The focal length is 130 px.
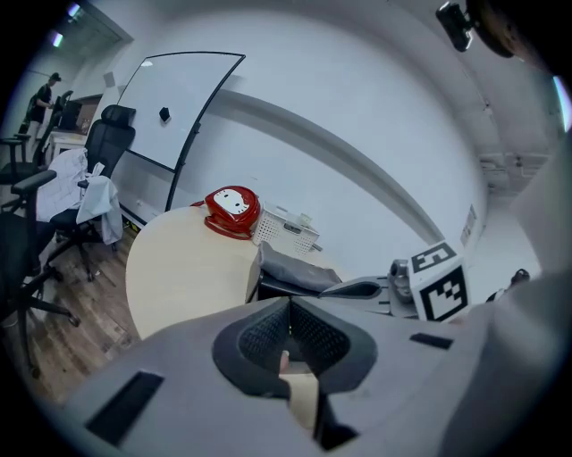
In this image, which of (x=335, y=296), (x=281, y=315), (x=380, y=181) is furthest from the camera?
(x=380, y=181)

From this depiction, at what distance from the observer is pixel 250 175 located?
91.6 centimetres

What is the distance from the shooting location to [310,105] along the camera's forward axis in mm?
690

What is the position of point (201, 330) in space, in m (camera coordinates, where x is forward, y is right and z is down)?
(0.051, -0.043, 0.051)

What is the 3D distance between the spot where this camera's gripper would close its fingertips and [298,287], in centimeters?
15.1

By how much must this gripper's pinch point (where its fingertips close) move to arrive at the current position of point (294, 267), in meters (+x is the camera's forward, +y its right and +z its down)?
(0.181, 0.008, 0.033)

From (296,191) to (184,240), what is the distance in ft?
2.595

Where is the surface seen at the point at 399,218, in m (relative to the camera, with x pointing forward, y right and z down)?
(1.038, 1.036, -0.093)

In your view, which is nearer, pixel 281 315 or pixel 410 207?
pixel 281 315

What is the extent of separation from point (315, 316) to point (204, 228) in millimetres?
462

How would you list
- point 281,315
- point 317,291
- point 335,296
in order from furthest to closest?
point 317,291, point 335,296, point 281,315

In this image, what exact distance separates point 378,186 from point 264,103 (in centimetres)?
105.7

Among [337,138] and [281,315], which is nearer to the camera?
[281,315]

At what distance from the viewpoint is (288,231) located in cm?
49.2

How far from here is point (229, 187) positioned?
0.533m

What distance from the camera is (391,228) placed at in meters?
1.055

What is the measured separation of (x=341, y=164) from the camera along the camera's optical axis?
917 millimetres

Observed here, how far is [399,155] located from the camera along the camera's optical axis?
0.779m

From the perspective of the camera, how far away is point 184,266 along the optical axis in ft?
0.778

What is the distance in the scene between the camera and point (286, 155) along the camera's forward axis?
0.892 m

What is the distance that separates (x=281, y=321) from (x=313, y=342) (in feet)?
0.085

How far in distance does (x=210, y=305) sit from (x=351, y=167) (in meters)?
1.133

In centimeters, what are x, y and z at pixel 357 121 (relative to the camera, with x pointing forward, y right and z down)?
(72.0, 47.9, -73.2)

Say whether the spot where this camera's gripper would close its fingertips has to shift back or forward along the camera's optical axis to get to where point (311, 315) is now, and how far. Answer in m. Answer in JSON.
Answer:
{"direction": "back", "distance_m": 0.035}

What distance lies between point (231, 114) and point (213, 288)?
115.6cm

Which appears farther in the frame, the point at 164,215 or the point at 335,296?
the point at 164,215

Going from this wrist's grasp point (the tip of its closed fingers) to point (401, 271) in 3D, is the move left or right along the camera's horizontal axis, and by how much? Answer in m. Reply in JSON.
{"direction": "right", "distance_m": 0.142}
